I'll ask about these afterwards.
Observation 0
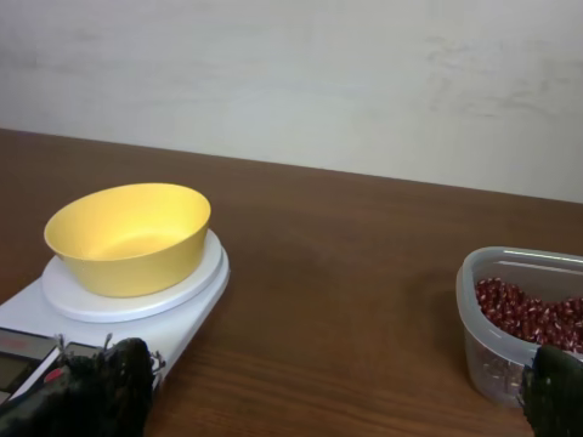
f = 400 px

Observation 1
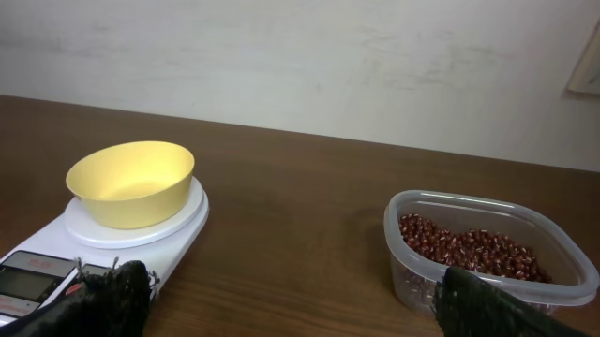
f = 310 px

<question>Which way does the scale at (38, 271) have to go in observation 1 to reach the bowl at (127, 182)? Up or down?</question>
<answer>up</answer>
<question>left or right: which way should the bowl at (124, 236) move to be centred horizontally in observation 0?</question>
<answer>right</answer>
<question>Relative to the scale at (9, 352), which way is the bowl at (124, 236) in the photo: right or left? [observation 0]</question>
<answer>right</answer>
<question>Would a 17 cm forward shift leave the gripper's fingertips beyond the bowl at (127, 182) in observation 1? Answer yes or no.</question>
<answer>no</answer>
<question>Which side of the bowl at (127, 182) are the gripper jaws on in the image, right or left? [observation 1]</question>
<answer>right</answer>
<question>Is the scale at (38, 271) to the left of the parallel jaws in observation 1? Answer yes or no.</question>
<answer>yes</answer>
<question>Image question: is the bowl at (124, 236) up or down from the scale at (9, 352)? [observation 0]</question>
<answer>up</answer>
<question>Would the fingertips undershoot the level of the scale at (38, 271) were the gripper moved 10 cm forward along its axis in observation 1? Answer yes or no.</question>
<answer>yes</answer>
